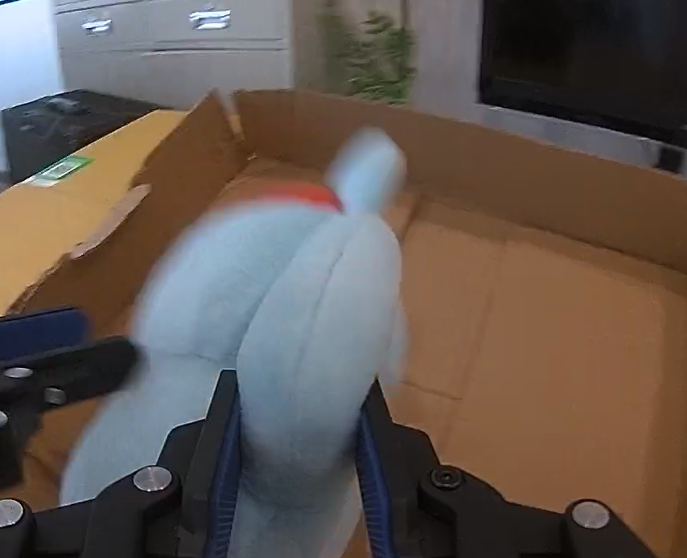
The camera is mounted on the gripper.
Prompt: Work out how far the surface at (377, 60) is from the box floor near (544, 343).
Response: 122 cm

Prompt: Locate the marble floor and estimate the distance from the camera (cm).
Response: not in view

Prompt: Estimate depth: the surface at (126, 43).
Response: 120 cm

